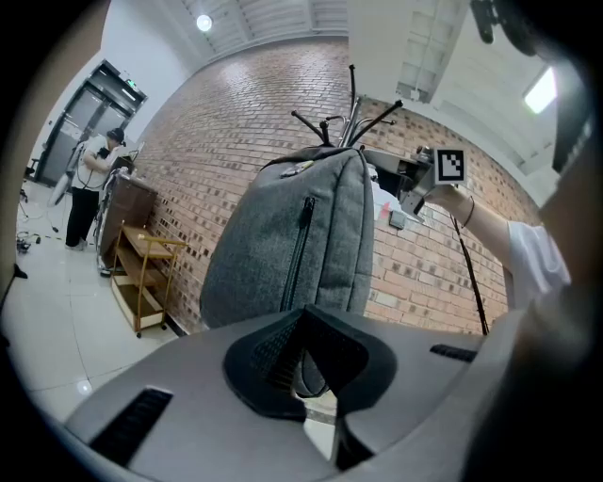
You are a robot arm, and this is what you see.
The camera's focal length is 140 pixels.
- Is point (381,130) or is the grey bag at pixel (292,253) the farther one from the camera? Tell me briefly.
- Comparing the grey bag at pixel (292,253) and point (381,130), the more distant object is point (381,130).
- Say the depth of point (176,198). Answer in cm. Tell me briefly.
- In this image, the depth of point (176,198) is roughly 99.5 cm.
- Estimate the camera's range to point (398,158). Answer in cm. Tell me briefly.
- From where the picture was taken, point (398,158) is about 19.5 cm away.
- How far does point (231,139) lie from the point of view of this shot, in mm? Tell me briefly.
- Point (231,139) is at a depth of 976 mm.
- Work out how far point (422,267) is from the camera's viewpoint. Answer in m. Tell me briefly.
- In camera coordinates, point (422,267) has a depth of 0.622 m.
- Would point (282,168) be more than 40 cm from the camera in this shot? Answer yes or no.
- no
